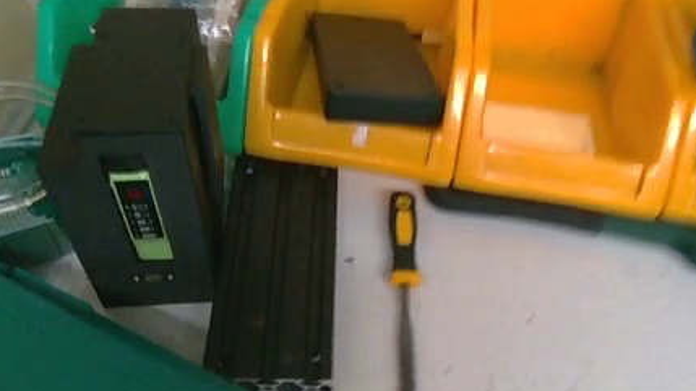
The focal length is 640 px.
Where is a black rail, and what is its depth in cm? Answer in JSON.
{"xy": [278, 273], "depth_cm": 32.5}
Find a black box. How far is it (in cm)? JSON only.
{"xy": [132, 158], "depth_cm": 24.5}
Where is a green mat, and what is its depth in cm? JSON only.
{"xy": [10, 377], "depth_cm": 25.0}
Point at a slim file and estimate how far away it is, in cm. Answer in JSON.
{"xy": [404, 360], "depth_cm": 31.8}
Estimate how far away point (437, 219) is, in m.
0.38
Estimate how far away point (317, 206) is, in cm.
35.6
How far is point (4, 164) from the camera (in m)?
0.34
